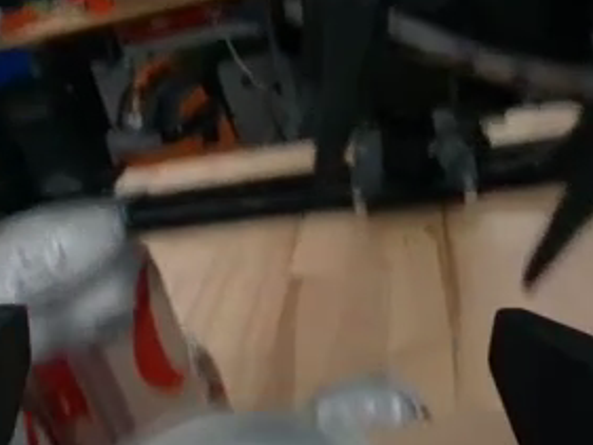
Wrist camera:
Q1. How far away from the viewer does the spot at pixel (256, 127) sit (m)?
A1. 2.616 metres or so.

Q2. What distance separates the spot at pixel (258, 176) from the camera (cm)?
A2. Maybe 83.5 centimetres.

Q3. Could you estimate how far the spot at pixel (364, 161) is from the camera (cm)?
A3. Maybe 75.2 centimetres.

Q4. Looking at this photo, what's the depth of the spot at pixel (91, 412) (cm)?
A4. It's roughly 18.8 centimetres from the lens.

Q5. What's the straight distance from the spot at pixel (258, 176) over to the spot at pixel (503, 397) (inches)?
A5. The distance is about 28.9 inches.

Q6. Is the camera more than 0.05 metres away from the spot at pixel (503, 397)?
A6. Yes

